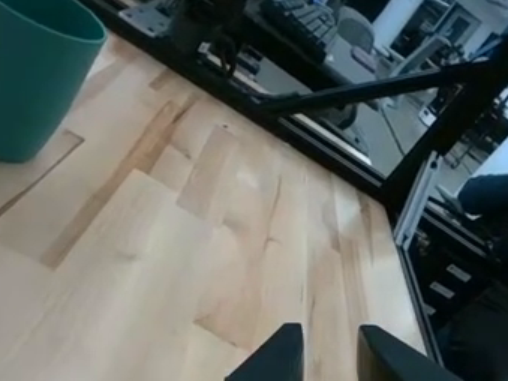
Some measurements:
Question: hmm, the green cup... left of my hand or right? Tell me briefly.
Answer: Left for the green cup.

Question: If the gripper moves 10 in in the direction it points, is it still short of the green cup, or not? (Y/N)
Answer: N

